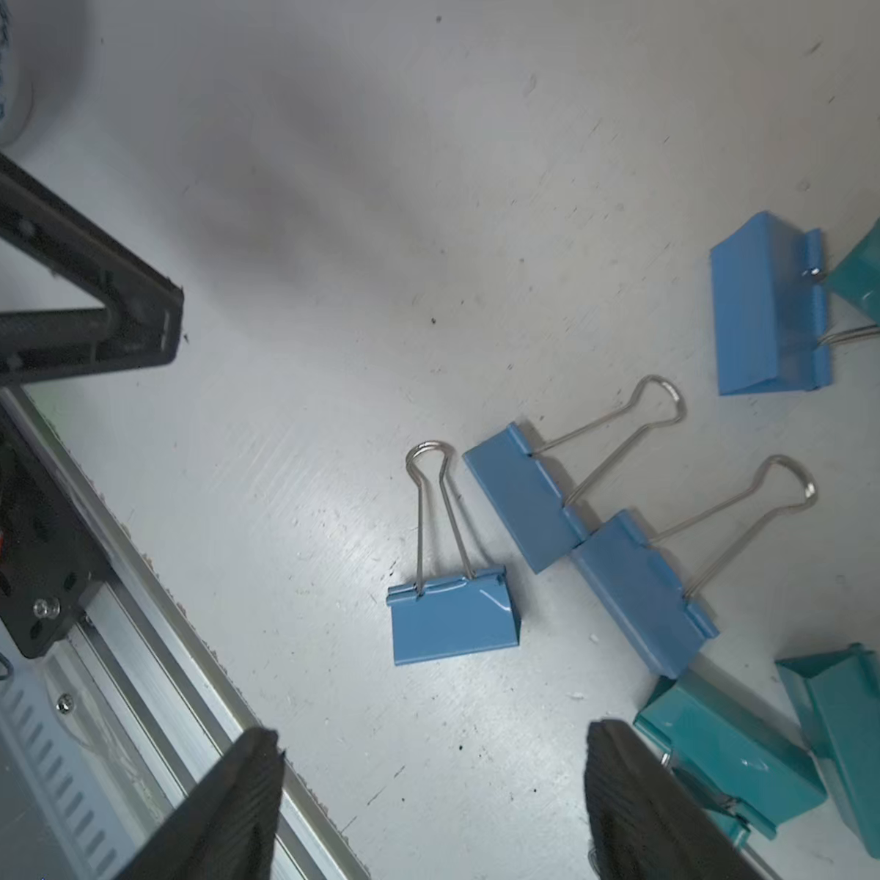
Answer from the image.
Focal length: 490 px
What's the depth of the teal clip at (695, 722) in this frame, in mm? Around 160mm.
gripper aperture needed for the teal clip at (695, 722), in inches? Somewhere near 1.1in.
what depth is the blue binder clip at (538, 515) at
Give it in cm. About 18.0cm.
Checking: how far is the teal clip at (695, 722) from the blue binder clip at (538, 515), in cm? About 7.8cm, straight-line.
